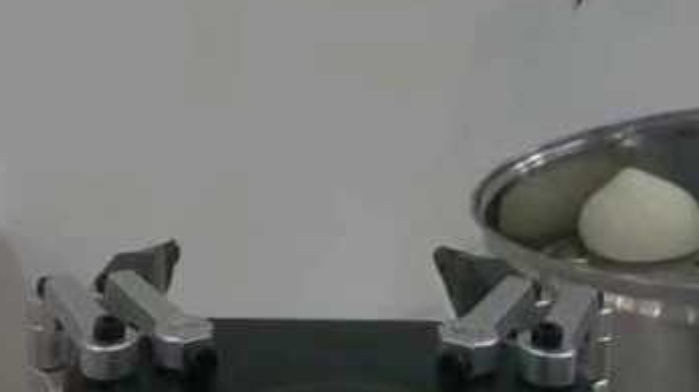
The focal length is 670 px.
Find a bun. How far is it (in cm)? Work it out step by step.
Pixel: (639, 219)
Endpoints: (640, 170), (640, 261)
Apparent size = 261 - 170 = 91 px
Actual size ~ 6.3 cm
Distance from the camera = focal length * actual size / apparent size = 670 * 6.3 / 91 = 46.4 cm
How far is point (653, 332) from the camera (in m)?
0.27
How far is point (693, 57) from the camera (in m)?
0.70
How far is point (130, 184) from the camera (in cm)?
71.6
